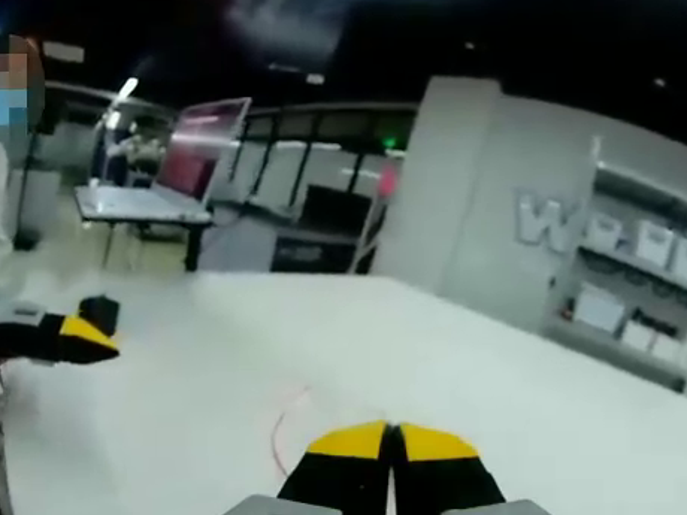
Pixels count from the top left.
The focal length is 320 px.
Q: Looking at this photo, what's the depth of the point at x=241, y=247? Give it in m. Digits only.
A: 1.89
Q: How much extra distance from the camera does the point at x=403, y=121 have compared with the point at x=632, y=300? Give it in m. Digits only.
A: 1.45
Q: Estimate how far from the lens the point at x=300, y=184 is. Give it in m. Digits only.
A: 3.38
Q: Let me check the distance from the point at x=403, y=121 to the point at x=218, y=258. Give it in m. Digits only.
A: 2.04
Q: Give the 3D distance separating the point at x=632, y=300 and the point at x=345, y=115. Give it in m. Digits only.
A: 3.07
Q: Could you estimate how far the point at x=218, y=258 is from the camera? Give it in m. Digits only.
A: 2.01
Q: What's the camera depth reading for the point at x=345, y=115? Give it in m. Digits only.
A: 3.11
